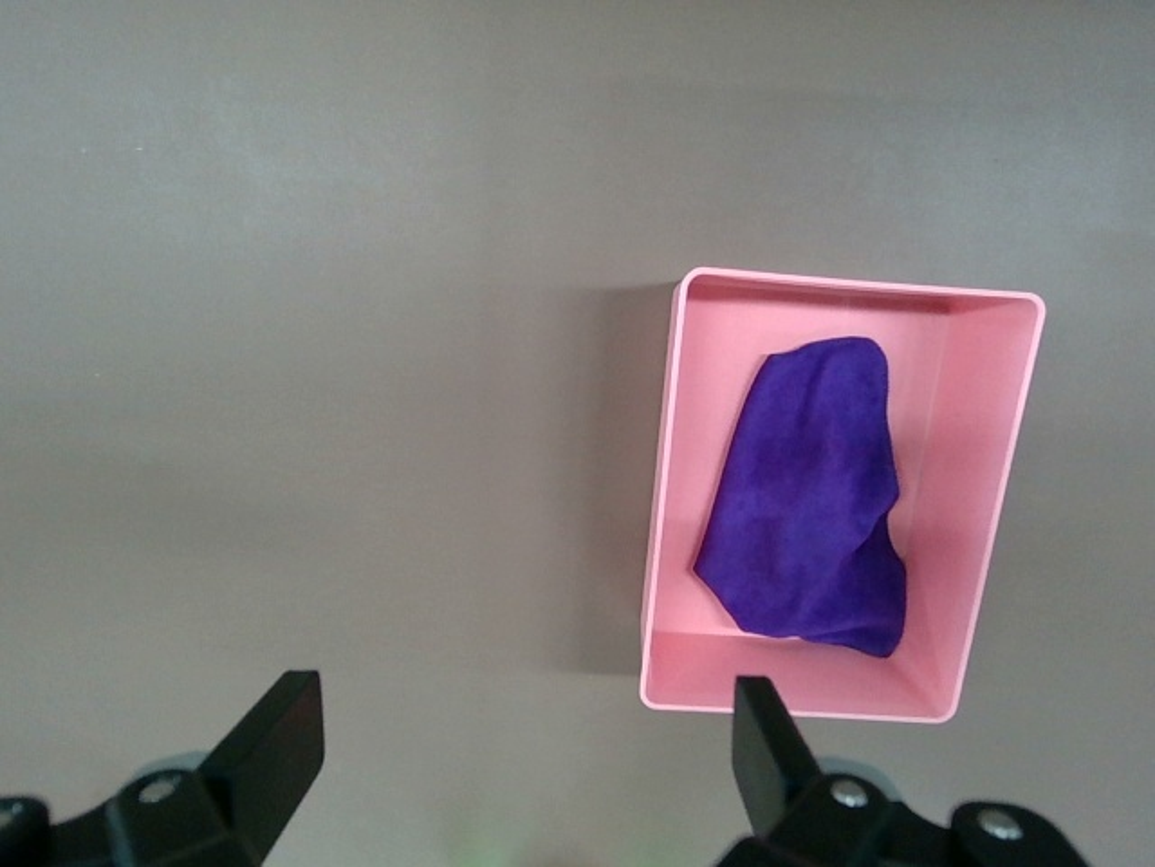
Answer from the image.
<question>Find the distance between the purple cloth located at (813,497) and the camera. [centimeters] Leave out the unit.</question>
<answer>56.3</answer>
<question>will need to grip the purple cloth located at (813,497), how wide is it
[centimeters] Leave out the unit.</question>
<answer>14.6</answer>
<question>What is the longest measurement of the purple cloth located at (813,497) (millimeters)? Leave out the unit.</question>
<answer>243</answer>
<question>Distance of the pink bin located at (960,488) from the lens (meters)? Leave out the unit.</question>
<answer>0.524</answer>
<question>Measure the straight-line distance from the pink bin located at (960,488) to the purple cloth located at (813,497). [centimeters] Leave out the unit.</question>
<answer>10.8</answer>
